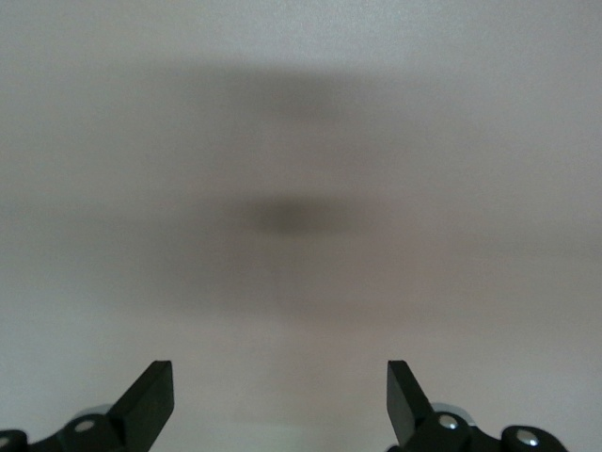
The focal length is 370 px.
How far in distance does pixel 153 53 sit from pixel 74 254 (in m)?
0.197

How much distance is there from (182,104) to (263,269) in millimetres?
158

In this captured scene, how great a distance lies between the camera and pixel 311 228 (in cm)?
32.4

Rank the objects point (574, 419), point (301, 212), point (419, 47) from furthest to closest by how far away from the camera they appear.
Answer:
point (574, 419)
point (301, 212)
point (419, 47)

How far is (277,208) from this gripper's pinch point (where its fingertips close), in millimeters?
173

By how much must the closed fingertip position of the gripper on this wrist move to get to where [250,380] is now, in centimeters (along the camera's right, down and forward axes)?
(-4.5, 9.4, 21.3)

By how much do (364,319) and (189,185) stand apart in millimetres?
202

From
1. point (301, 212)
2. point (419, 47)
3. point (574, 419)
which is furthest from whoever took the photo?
point (574, 419)

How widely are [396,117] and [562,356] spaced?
0.289 m

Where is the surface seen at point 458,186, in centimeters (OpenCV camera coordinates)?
(12.9, -3.6, 30.2)

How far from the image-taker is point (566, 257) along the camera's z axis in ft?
1.057

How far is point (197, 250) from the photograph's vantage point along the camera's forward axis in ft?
1.105

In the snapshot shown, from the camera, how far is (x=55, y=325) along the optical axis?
365 millimetres

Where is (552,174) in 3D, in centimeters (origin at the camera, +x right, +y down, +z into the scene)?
(20.2, -4.5, 29.4)

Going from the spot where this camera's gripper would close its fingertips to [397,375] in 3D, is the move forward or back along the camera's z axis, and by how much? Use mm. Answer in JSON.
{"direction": "back", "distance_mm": 26}

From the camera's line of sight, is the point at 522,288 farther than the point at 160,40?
Yes

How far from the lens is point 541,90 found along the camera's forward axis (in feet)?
0.885

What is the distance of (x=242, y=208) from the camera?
0.318 meters

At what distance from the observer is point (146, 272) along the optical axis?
34.6cm

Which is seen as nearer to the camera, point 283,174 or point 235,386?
point 283,174

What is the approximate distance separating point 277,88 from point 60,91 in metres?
0.168

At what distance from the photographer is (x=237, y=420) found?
0.399m

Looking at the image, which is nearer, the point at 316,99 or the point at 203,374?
the point at 316,99

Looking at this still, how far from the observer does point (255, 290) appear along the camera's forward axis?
13.82 inches

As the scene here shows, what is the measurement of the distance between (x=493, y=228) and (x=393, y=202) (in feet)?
0.297

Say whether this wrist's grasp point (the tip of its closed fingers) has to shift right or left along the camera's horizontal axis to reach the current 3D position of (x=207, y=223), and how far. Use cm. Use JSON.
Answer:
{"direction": "left", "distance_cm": 7.6}

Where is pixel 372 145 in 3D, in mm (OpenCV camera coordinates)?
(55, -67, 290)
